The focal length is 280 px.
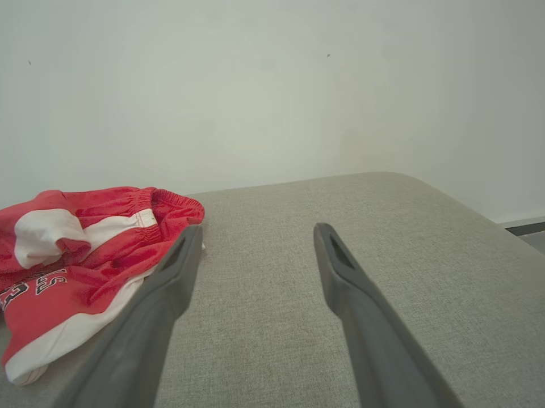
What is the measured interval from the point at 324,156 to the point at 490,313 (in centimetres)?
48.7

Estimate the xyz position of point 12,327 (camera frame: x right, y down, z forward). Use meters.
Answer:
(-0.193, 0.091, 0.187)

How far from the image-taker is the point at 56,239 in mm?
219

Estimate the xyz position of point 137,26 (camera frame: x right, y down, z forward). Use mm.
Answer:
(-247, -325, 517)

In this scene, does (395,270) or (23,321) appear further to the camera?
(395,270)

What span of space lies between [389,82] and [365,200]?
0.34 metres

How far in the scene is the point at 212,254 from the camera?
30.5cm

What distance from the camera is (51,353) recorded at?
18.2 cm

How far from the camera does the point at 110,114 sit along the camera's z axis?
567 mm

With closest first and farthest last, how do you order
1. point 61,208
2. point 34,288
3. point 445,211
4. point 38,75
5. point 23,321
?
point 23,321 < point 34,288 < point 61,208 < point 445,211 < point 38,75

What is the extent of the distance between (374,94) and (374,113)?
39 mm

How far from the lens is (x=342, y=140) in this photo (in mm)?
648

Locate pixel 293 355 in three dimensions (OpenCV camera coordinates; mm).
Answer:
(16, 114, 198)

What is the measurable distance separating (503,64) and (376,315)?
0.81 metres

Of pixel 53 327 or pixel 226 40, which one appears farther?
pixel 226 40

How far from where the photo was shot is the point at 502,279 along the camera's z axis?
0.828ft

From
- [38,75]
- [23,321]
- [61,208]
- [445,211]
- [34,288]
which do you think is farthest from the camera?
[38,75]

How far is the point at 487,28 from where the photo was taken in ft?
1.93

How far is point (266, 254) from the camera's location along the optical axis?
299 mm

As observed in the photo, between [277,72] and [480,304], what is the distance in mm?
524

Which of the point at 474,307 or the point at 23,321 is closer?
the point at 23,321

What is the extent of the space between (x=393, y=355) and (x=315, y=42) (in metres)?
0.62

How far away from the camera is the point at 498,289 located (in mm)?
241
